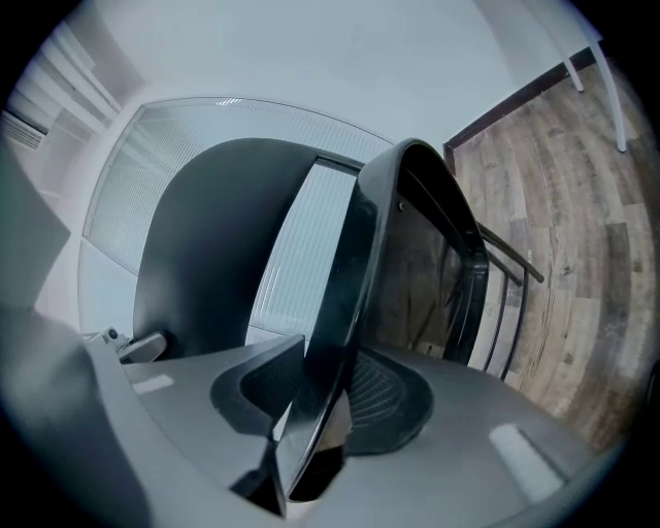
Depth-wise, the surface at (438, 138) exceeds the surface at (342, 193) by 5 inches.
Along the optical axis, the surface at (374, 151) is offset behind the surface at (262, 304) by 4 inches.
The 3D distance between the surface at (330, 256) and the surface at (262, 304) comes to 14 inches.
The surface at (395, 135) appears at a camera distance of 28 inches.
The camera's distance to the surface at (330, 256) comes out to 25 inches.
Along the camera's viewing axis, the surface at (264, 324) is 23 inches out.
